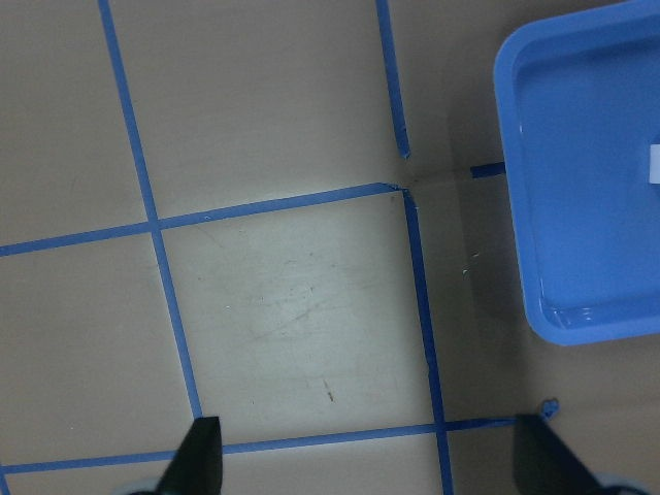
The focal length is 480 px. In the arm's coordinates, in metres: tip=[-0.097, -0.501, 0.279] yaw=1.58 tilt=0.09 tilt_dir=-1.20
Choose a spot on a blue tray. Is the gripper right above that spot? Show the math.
Blue tray: pixel (579, 74)
Spot straight below the gripper: (373, 266)
Offset right in the image ≈ 0.173 m
Offset up in the image ≈ 0.162 m
Image right, in the arm's axes = (cos(yaw), sin(yaw)) = (cos(1.58), sin(1.58)) = (-0.009, 1.000)
Image up, in the arm's axes = (-sin(yaw), cos(yaw)) = (-1.000, -0.009)
Move = offset right * image right + offset up * image up = 0.173 * (-0.009, 1.000) + 0.162 * (-1.000, -0.009) = (-0.164, 0.172) m
Goal = tip + move = (-0.097, -0.501) + (-0.164, 0.172) = (-0.261, -0.329) m
Distance to move = sqrt((-0.164)^2 + 0.172^2) = 0.238 m
Lined up (within 0.02 m)? 0.238 >= 0.02, so no
